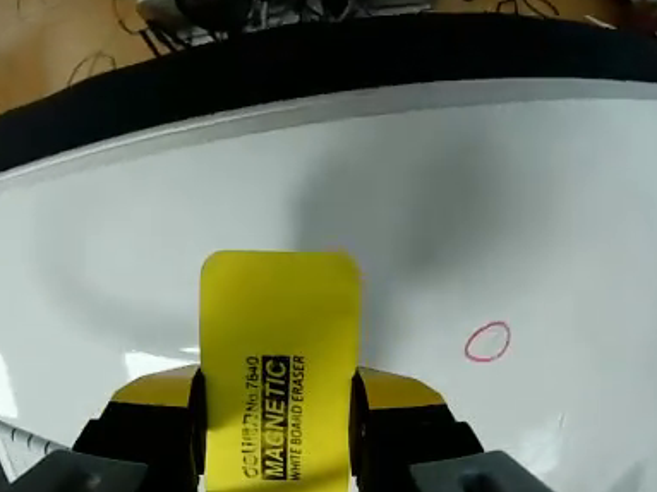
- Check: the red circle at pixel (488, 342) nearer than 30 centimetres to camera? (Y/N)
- Y
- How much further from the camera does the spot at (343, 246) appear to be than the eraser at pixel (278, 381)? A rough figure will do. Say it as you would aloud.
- ten centimetres
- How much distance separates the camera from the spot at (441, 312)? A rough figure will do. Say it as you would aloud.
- twenty centimetres
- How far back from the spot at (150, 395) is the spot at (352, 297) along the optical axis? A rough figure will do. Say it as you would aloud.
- two centimetres
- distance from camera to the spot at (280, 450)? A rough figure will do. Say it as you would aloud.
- nine centimetres
